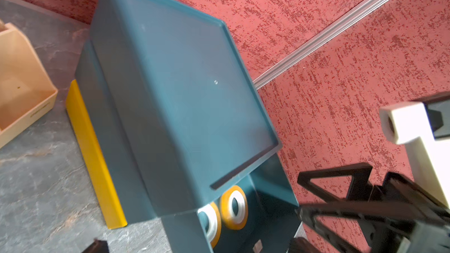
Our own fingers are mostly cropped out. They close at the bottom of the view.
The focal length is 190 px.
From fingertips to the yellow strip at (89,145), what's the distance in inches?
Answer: 9.1
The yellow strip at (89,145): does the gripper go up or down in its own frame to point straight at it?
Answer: down
